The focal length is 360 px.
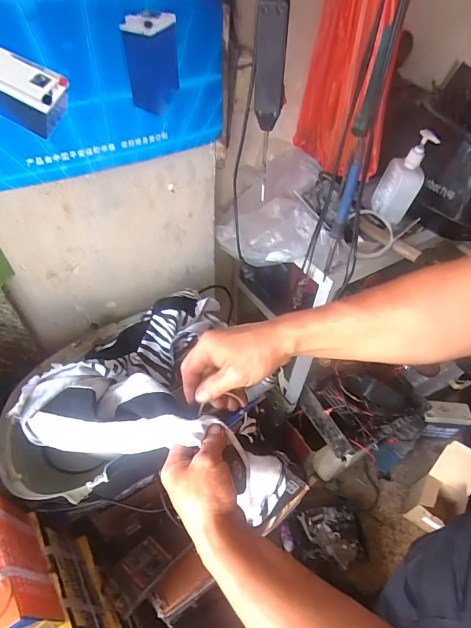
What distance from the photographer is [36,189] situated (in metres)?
0.531

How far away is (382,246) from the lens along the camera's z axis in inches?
30.27

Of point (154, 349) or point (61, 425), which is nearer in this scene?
point (61, 425)

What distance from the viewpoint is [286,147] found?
0.869 m

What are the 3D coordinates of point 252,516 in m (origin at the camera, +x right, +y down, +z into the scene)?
(0.023, 0.266, 0.427)

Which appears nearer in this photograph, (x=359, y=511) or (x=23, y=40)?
(x=23, y=40)

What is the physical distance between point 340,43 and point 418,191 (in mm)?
308

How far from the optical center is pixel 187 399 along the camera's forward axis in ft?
1.300

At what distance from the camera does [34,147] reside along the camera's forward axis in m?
0.500

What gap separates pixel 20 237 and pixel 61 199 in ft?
0.267

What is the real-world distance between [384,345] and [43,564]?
0.525 meters

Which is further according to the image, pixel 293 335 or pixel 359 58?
pixel 359 58

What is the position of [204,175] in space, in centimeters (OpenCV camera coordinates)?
(-4.7, -22.1, 67.2)

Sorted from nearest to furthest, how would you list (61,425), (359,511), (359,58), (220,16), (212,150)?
1. (61,425)
2. (220,16)
3. (212,150)
4. (359,58)
5. (359,511)

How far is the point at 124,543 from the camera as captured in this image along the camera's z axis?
658 millimetres

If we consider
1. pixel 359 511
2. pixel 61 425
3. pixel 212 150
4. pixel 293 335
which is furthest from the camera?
pixel 359 511

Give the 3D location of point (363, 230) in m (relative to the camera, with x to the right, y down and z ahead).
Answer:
(0.276, -0.160, 0.786)

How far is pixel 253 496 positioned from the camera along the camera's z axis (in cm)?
42.3

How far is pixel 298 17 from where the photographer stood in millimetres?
857

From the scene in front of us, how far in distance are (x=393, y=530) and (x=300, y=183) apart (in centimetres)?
106.1

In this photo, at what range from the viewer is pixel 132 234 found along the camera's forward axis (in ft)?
2.160

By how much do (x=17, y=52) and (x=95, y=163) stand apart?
12.9 cm

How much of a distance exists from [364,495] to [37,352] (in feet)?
3.430
